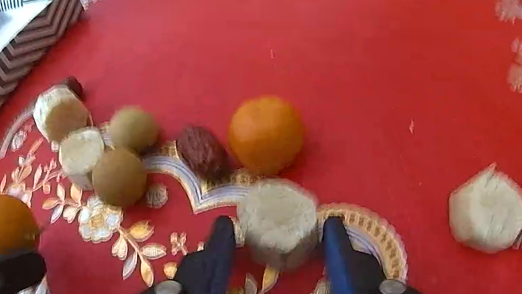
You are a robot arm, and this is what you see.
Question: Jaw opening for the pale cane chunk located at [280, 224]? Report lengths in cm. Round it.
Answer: around 3 cm

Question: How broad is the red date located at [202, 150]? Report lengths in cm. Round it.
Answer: around 2 cm

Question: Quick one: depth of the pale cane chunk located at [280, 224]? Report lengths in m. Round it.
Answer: around 0.11 m

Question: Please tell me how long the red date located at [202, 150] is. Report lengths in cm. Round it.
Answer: around 3 cm

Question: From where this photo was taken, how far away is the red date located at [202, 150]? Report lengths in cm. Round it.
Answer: around 14 cm

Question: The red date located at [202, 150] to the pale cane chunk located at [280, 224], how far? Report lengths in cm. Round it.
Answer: around 5 cm

